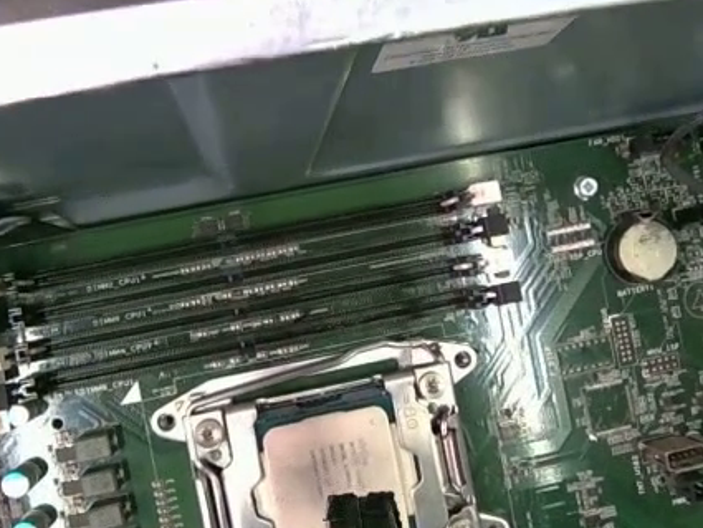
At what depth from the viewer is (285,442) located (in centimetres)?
19.6

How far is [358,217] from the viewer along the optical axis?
20.6cm

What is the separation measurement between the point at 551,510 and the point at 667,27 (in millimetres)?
158

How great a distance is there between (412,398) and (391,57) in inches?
4.97

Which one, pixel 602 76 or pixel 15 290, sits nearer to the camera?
pixel 602 76

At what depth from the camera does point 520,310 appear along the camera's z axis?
21.6 cm

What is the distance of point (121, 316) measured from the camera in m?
0.20

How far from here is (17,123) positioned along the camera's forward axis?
0.329 feet

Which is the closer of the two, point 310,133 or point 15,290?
point 310,133

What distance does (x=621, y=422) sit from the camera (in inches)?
8.63

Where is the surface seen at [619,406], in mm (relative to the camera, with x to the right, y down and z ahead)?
(88, 47, 219)

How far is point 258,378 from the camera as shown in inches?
7.93

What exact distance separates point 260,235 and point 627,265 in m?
0.12

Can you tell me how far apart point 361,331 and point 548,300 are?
0.06 meters

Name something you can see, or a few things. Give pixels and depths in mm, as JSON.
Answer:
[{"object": "cpu", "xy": [326, 459], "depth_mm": 197}, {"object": "green motherboard", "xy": [622, 371], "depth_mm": 220}]

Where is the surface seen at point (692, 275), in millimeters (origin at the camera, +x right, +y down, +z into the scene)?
(115, 4, 225)

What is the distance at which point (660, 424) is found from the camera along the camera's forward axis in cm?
22.1

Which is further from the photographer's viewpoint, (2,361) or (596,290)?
(596,290)
